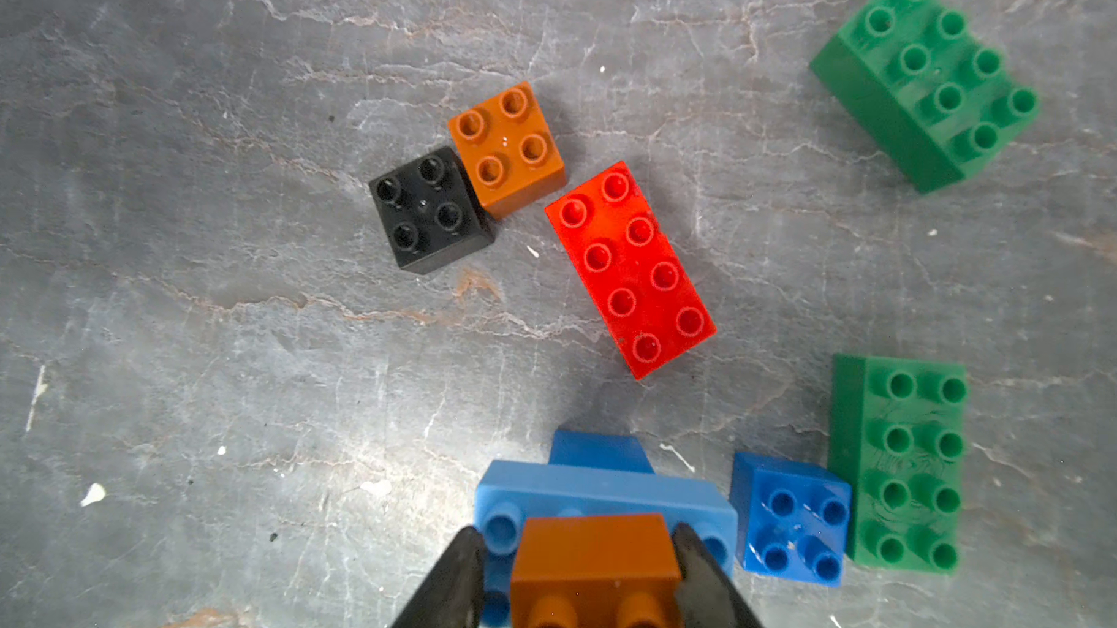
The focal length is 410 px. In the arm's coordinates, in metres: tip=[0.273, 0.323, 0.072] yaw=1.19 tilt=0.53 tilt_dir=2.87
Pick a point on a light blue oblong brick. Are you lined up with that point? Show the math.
Light blue oblong brick: at (598, 491)
Spot straight below the gripper: (578, 544)
Gap right in the image: about 0.004 m
Gap up in the image: about 0.008 m
Image right, in the arm's axes = (cos(yaw), sin(yaw)) = (cos(1.19), sin(1.19)) = (0.372, 0.928)
Image up, in the arm's axes = (-sin(yaw), cos(yaw)) = (-0.928, 0.372)
Move = gap right * image right + gap up * image up = 0.004 * (0.372, 0.928) + 0.008 * (-0.928, 0.372) = (-0.006, 0.007) m
New position = tip + move = (0.273, 0.323) + (-0.006, 0.007) = (0.267, 0.330) m
Length of the move = sqrt((-0.006)^2 + 0.007^2) = 0.009 m
Lined up (within 0.02 m)? 0.009 < 0.02, so yes
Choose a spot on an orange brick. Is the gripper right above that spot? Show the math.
Orange brick: at (594, 554)
Spot straight below the gripper: (578, 544)
Gap right in the image: about 0.004 m
Gap up in the image: about 0.005 m (measured parallel to the ground, though from here the point appears below the landing spot)
Image right, in the arm's axes = (cos(yaw), sin(yaw)) = (cos(1.19), sin(1.19)) = (0.372, 0.928)
Image up, in the arm's axes = (-sin(yaw), cos(yaw)) = (-0.928, 0.372)
Move = gap right * image right + gap up * image up = 0.004 * (0.372, 0.928) + 0.005 * (-0.928, 0.372) = (-0.003, 0.006) m
New position = tip + move = (0.273, 0.323) + (-0.003, 0.006) = (0.270, 0.329) m
Length of the move = sqrt((-0.003)^2 + 0.006^2) = 0.007 m
Lined up (within 0.02 m)? 0.007 < 0.02, so yes
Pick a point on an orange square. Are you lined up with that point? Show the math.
Orange square: at (507, 147)
Spot straight below the gripper: (578, 544)
Gap right in the image: about -0.028 m
Gap up in the image: about 0.106 m
Image right, in the arm's axes = (cos(yaw), sin(yaw)) = (cos(1.19), sin(1.19)) = (0.372, 0.928)
Image up, in the arm's axes = (-sin(yaw), cos(yaw)) = (-0.928, 0.372)
Move = gap right * image right + gap up * image up = -0.028 * (0.372, 0.928) + 0.106 * (-0.928, 0.372) = (-0.109, 0.013) m
New position = tip + move = (0.273, 0.323) + (-0.109, 0.013) = (0.164, 0.336) m
Length of the move = sqrt((-0.109)^2 + 0.013^2) = 0.110 m
Lined up (within 0.02 m)? 0.110 >= 0.02, so no
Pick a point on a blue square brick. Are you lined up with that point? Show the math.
Blue square brick: at (791, 519)
Spot straight below the gripper: (578, 544)
Gap right in the image: about 0.067 m
Gap up in the image: about -0.010 m (measured parallel to the ground, though from here the point appears above the landing spot)
Image right, in the arm's axes = (cos(yaw), sin(yaw)) = (cos(1.19), sin(1.19)) = (0.372, 0.928)
Image up, in the arm's axes = (-sin(yaw), cos(yaw)) = (-0.928, 0.372)
Move = gap right * image right + gap up * image up = 0.067 * (0.372, 0.928) + (-0.010) * (-0.928, 0.372) = (0.034, 0.058) m
New position = tip + move = (0.273, 0.323) + (0.034, 0.058) = (0.307, 0.381) m
Length of the move = sqrt(0.034^2 + 0.058^2) = 0.067 m
Lined up (within 0.02 m)? 0.067 >= 0.02, so no
